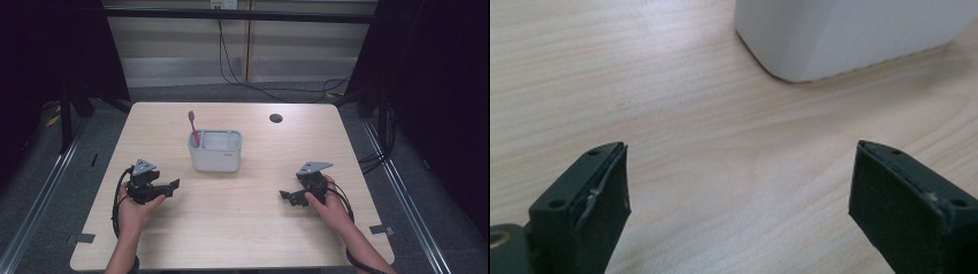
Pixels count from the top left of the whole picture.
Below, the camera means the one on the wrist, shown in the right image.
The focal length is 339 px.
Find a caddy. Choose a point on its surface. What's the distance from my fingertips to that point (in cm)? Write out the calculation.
Where the fingertips would meet: pixel (736, 164), depth ≈ 11.4 cm
Caddy: pixel (851, 8), depth ≈ 14.3 cm
Forward = object depth - fingertip depth = 14.3 - 11.4 = 2.9 cm
Right of the fingertips ≈ 5.1 cm
Down from the fingertips ≈ -6.4 cm
Straight-line distance = sqrt(forward^2 + right^2 + down^2) = sqrt(2.9^2 + 5.1^2 + (-6.4)^2) = 8.7 cm
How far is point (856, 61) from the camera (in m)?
0.178
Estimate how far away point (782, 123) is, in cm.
16.6
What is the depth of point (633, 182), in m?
0.141
